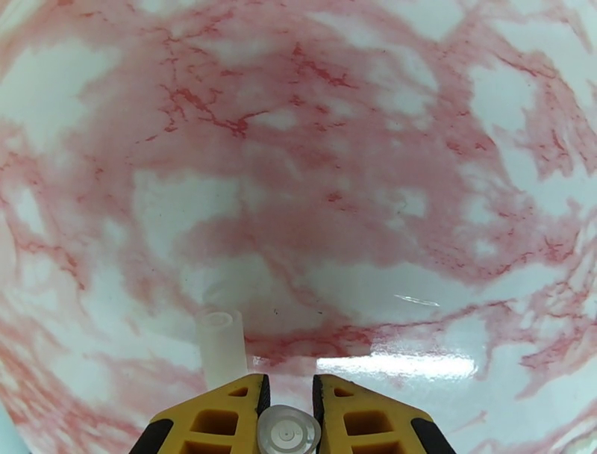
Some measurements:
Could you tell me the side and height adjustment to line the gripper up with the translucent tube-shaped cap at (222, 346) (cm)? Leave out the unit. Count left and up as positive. [+2.6, +0.1]
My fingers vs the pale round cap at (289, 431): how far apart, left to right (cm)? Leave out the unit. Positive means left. +0.3
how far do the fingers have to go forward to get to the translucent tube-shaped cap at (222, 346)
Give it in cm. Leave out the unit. 1.5
